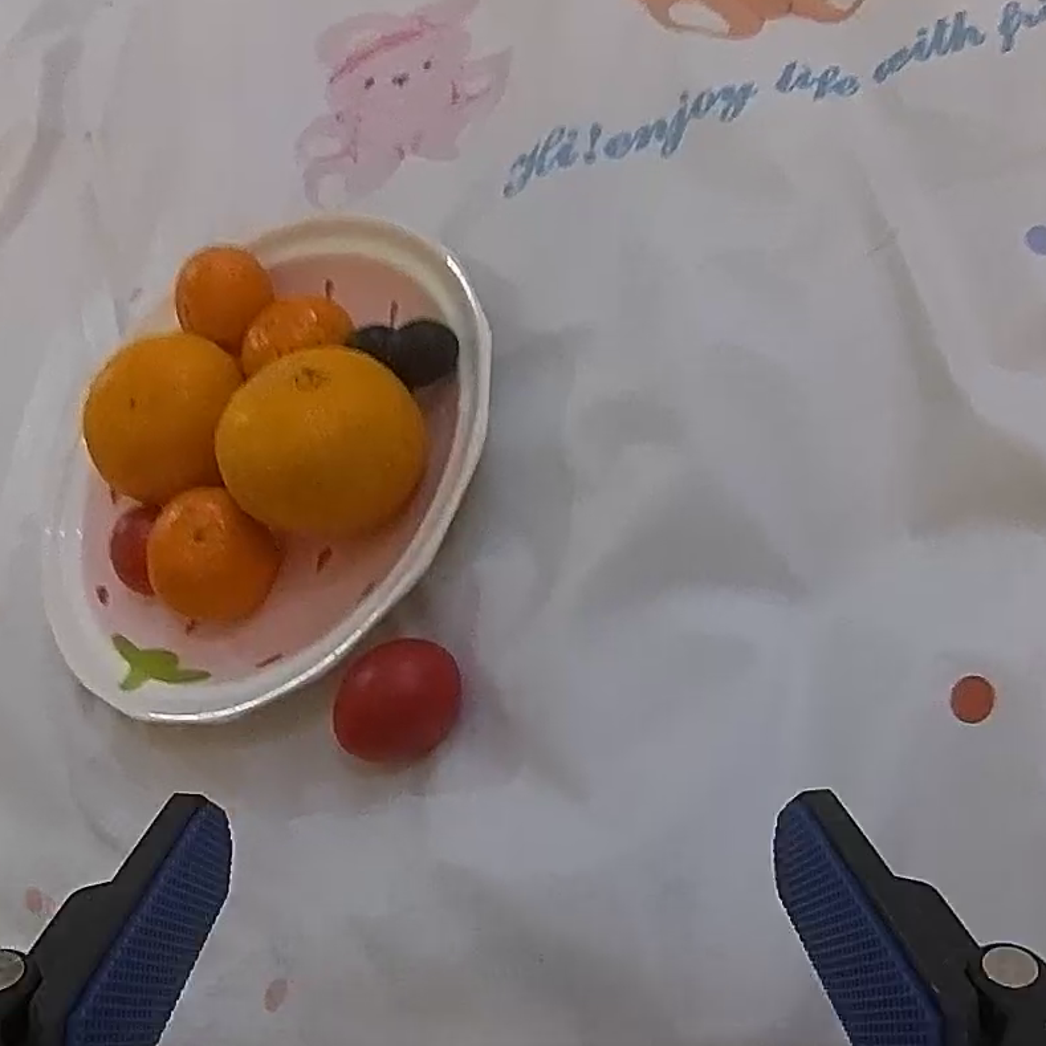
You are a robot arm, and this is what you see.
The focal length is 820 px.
quick one: does the plate at column 154, row 664 move right or left to get to the red cherry tomato at column 398, row 700? -> right
Is the width of the red cherry tomato at column 398, row 700 larger than 6 cm? -> Nope
